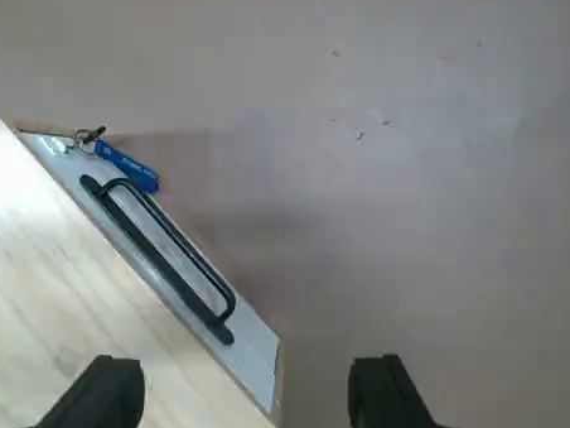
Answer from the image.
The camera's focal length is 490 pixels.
Query: What depth would a depth sensor at the camera report for the point at (x=90, y=139) (centimetres)? Round it. Spell it out.
Result: fifty centimetres
Query: How far away from the viewer does pixel (x=354, y=241) sit (centimetres)? Round it. Spell it out.
Result: sixty centimetres
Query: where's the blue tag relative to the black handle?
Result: The blue tag is next to the upper-left end of the black handle.
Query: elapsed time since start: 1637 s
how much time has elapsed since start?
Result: 1637 s have elapsed since start.
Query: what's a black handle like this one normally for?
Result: gripping and pulling something open
Query: Please report the distance between the lens and pixel (x=322, y=188). (in centimetres) Round it. Spell it out.
Result: sixty centimetres
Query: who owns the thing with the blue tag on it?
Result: can't tell from the photo
